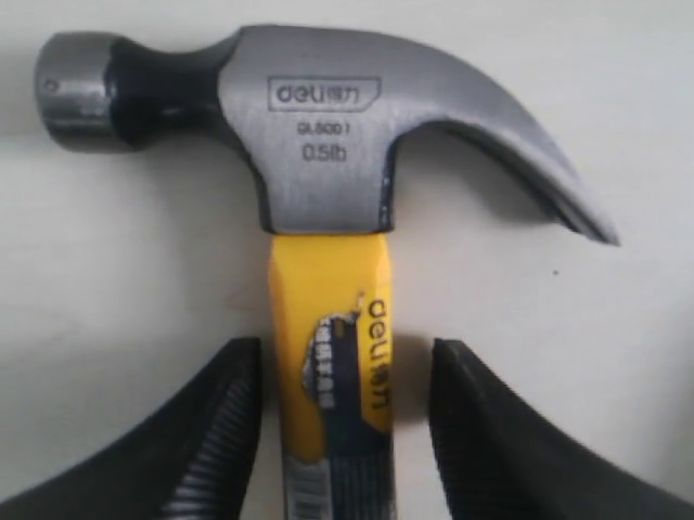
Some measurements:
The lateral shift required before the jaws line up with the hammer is 0.007m to the left.
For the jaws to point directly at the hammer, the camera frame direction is up.
